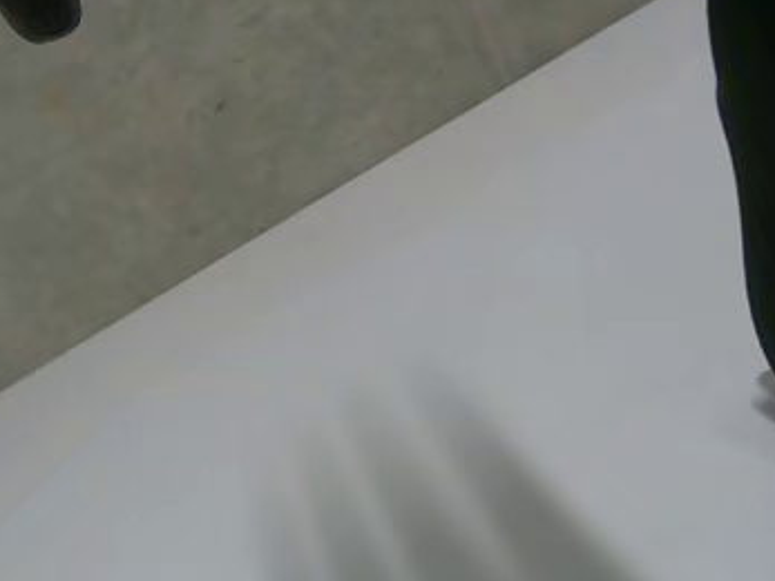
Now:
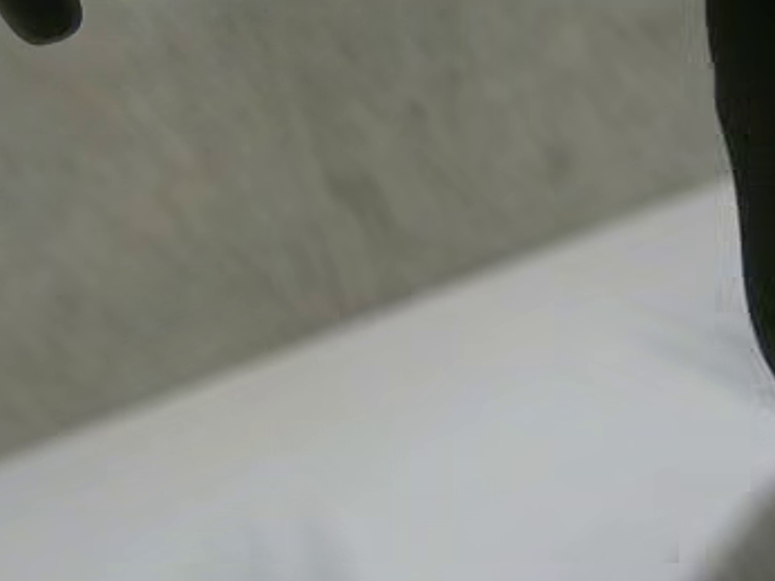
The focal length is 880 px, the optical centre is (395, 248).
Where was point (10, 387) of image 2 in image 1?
[204, 210]
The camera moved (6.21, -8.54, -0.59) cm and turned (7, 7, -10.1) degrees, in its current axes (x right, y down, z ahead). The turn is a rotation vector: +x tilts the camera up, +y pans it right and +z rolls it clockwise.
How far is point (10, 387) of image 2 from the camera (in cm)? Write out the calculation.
Match in image 1: (204, 210)
Lens distortion: small
With the camera's turn undone = (204, 210) rotated by (-7, -7, 10.1) degrees = (89, 274)
Parallax in y = 274 - 387 = -113 px
Pixels from centre = 274 - 248 = 26 px
Depth = (focal length * move down - pixels from centre * move ahead) / parallax = (880 * (-8.54) - 26 * (-0.59)) / (-113) = (-7515.2 - (-15.34)) / (-113) = -7499.86 / (-113) = 66.4 cm
